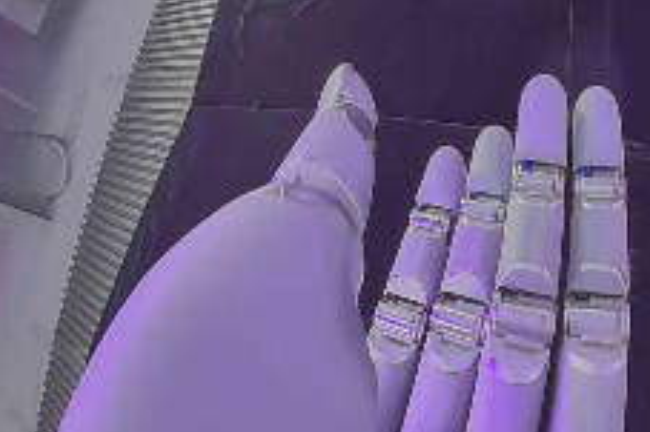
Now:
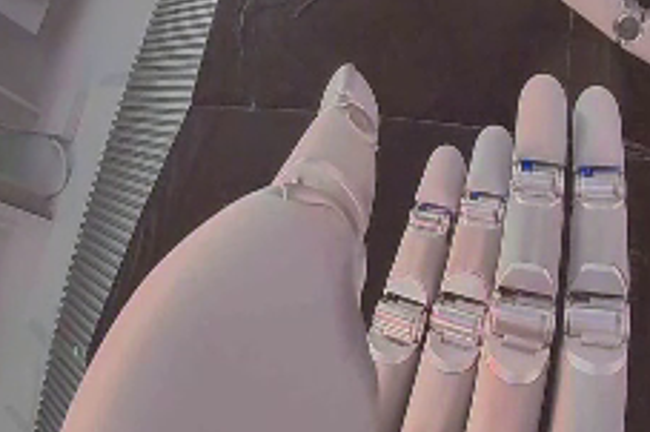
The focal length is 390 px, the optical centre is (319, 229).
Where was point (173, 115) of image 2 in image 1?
[172, 116]
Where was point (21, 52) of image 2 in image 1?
[21, 54]
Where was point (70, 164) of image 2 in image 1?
[70, 165]
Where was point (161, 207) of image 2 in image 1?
[161, 208]
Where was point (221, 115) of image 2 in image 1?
[221, 116]
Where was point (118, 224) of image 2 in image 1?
[118, 224]
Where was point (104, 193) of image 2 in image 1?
[104, 193]
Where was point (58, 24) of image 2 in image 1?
[58, 25]
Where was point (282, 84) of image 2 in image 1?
[281, 85]
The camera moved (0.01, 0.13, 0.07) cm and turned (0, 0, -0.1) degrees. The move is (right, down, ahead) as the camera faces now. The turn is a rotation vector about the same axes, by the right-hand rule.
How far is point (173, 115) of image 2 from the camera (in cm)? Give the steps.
Match in image 1: (172, 116)
Lens distortion: too large to triangulate
Estimated depth: about 119.1 cm
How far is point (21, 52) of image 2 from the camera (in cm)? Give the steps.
Match in image 1: (21, 54)
Lens distortion: too large to triangulate
Estimated depth: about 162.6 cm
